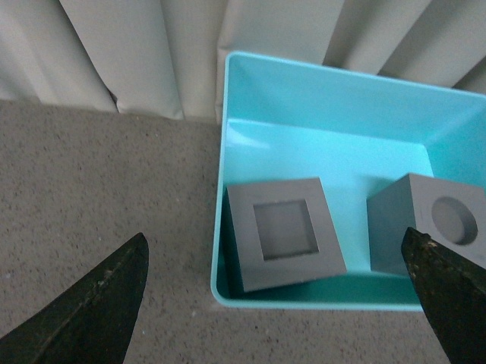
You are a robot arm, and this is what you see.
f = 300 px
Looking down the gripper's axis, how far ahead of the tips is the box at (282,243), in centimeters? -> 12.5
I need to line up with the box at (282,243). How far sideways, in centimeters? Count right as positive. -> 2.5
What vertical jog, in the gripper's frame, puts the fingertips in line with the box at (282,243), in centimeters? Count down as positive. -> 10.7
